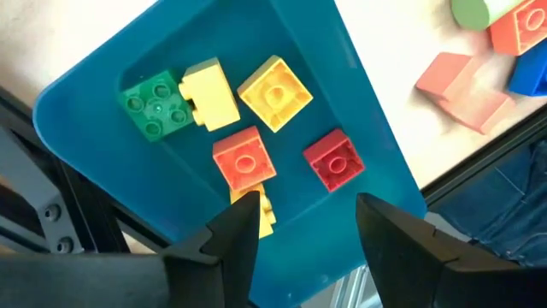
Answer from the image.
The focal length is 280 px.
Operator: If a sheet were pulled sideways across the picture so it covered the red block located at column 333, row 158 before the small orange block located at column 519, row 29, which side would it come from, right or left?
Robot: left
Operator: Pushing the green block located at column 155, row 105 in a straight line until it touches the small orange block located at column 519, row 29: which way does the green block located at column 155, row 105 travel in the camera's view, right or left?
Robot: right
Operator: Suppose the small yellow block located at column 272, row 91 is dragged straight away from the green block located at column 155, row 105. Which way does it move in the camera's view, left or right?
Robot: right
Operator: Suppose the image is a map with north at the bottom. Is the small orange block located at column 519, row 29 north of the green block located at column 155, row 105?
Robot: no
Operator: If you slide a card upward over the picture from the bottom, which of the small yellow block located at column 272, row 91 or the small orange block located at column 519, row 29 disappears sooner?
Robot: the small yellow block
